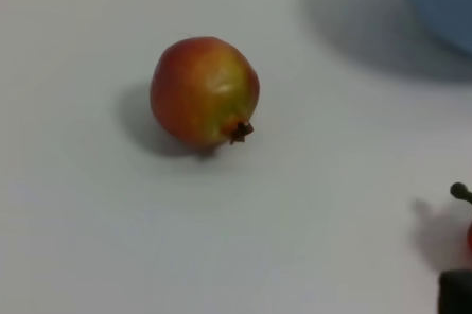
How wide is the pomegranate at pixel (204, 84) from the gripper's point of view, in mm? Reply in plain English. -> To grasp the pomegranate at pixel (204, 84), the gripper must open about 63mm.
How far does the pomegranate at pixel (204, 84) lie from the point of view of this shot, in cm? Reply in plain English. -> The depth of the pomegranate at pixel (204, 84) is 35.9cm.
